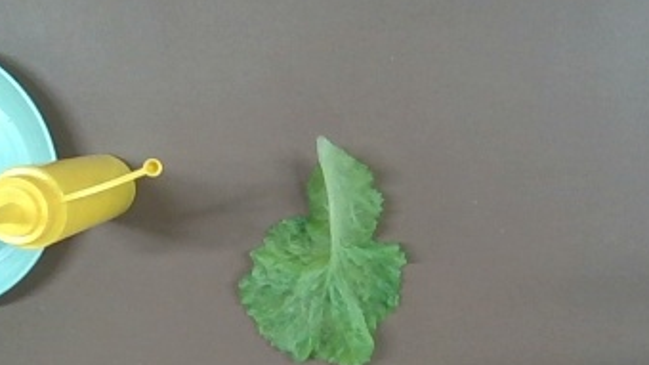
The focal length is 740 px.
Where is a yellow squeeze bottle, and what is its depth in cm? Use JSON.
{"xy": [44, 203], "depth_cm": 40.4}
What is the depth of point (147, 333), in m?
0.575
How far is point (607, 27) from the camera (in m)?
0.512
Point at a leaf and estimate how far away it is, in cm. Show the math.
Position in the image: (319, 289)
Endpoints: (283, 351), (378, 191)
Span in pixels = sqrt((378 - 283)^2 + (351 - 191)^2) = 186 px
Actual span: about 14.1 cm
Distance = focal length * actual span / span in pixels = 740 * 14.1 / 186 = 56.1 cm
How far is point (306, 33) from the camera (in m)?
0.523
